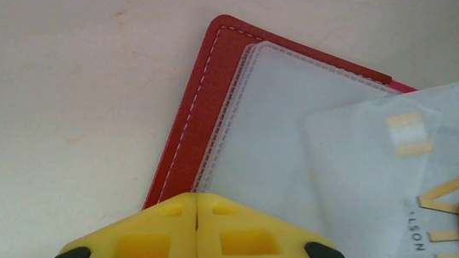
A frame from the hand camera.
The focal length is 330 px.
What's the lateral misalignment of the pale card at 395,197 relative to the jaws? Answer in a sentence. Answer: With respect to the gripper tips, the lateral displacement of the pale card at 395,197 is 5.3 centimetres to the right.
